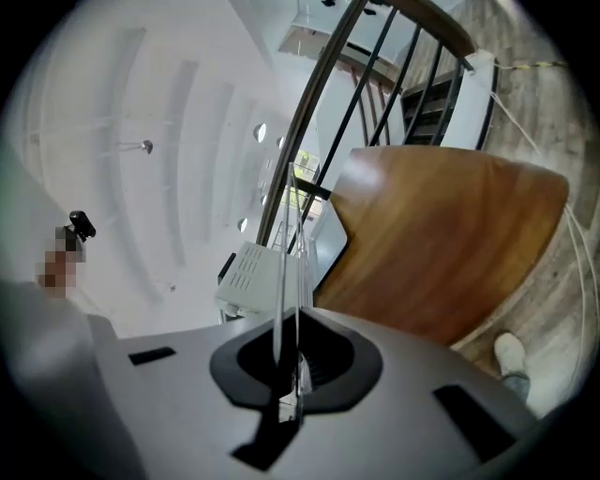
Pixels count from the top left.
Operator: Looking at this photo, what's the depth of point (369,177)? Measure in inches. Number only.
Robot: 11.9
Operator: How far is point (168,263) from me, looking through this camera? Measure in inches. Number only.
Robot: 131.9
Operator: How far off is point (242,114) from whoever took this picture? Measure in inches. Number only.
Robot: 142.8
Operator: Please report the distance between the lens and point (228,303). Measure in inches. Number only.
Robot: 13.0
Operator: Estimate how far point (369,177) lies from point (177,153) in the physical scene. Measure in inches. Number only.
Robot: 162.6
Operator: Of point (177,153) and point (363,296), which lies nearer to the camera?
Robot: point (363,296)
